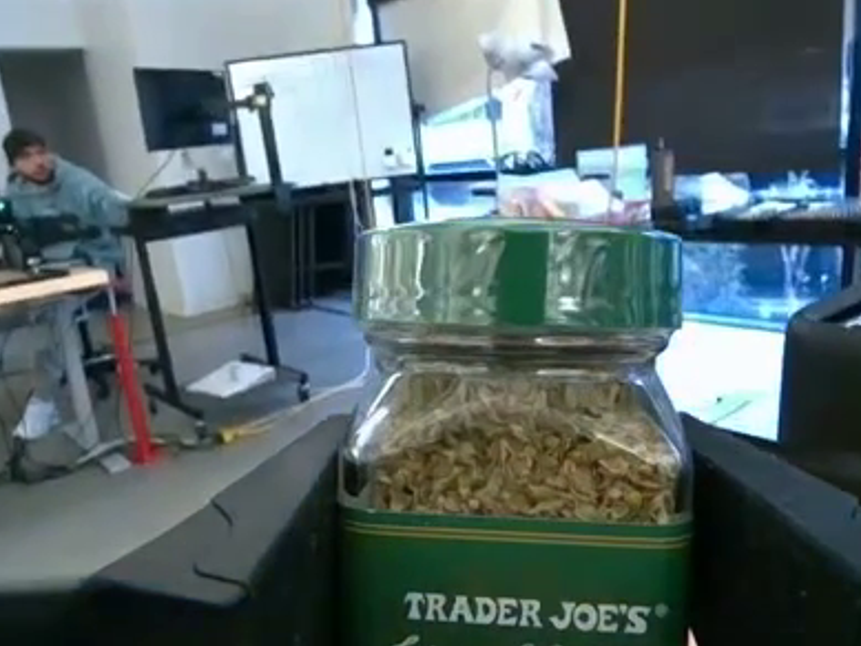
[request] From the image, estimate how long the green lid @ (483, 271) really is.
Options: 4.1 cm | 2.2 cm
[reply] 4.1 cm
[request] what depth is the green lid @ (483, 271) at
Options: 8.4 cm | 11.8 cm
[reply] 8.4 cm
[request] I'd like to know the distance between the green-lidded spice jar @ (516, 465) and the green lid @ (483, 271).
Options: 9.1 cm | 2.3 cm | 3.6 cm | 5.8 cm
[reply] 2.3 cm
